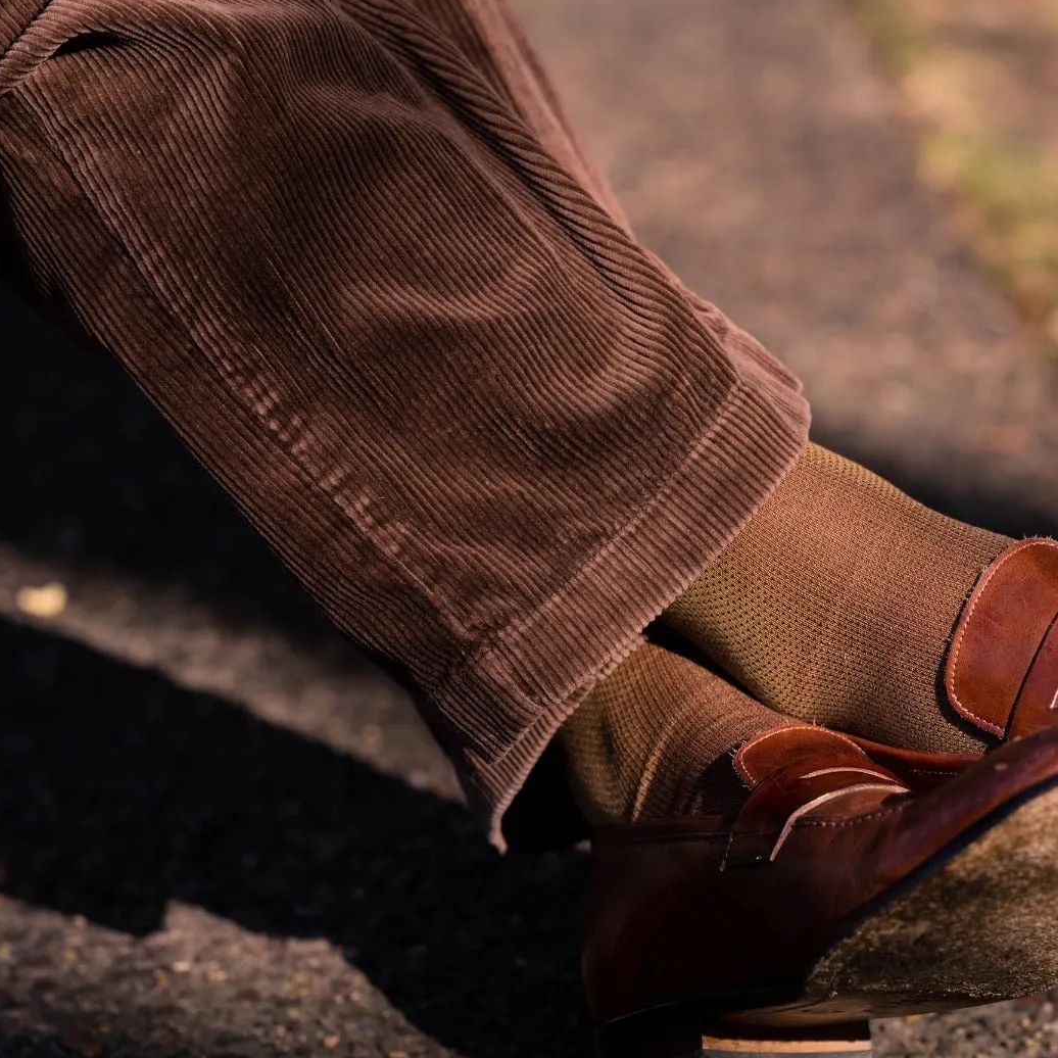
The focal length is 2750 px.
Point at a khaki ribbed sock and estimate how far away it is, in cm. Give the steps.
Position in the image: (843, 607)
Endpoints: (728, 547), (978, 738)
Apparent size = √((978 - 728)² + (738 - 547)²) = 315 px
Actual size ≈ 10.9 cm
Depth = focal length × actual size / apparent size = 2750 × 10.9 / 315 = 95.2 cm
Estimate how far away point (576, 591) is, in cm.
88.6
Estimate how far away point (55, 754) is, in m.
1.199
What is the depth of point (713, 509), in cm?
89.8
